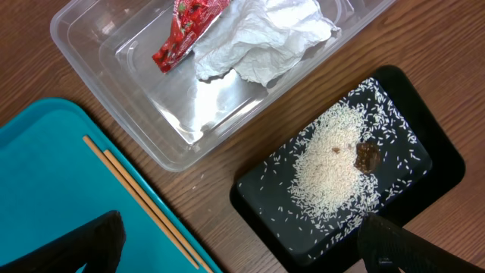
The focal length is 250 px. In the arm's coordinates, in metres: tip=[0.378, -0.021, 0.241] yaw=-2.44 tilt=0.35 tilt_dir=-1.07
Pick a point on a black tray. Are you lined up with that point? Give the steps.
Black tray: pixel (442, 163)
Going straight down, the gripper lands at: (228, 145)
Error right in the picture ≈ 0.301 m
Error up in the picture ≈ -0.025 m
Picture right, in the arm's axes = (cos(yaw), sin(yaw)) = (cos(-2.44), sin(-2.44)) = (-0.764, -0.645)
Picture up, in the arm's axes = (-sin(yaw), cos(yaw)) = (0.645, -0.764)
Move = error right × picture right + error up × picture up = 0.301 × (-0.764, -0.645) + (-0.025) × (0.645, -0.764) = (-0.246, -0.175) m
Target = tip + move = (0.378, -0.021) + (-0.246, -0.175) = (0.132, -0.196) m
Distance to move = √((-0.246)² + (-0.175)²) = 0.302 m
Lined up (within 0.02 m)? 0.302 ≥ 0.02, so no
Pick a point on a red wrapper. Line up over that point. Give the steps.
Red wrapper: pixel (195, 12)
Going straight down, the gripper lands at: (228, 145)
Error right in the picture ≈ -0.039 m
Error up in the picture ≈ 0.161 m
Picture right, in the arm's axes = (cos(yaw), sin(yaw)) = (cos(-2.44), sin(-2.44)) = (-0.764, -0.645)
Picture up, in the arm's axes = (-sin(yaw), cos(yaw)) = (0.645, -0.764)
Move = error right × picture right + error up × picture up = -0.039 × (-0.764, -0.645) + 0.161 × (0.645, -0.764) = (0.134, -0.098) m
Target = tip + move = (0.378, -0.021) + (0.134, -0.098) = (0.512, -0.119) m
Distance to move = √(0.134² + (-0.098)²) = 0.166 m
Lined up to begin with (within 0.02 m)? 0.166 ≥ 0.02, so no
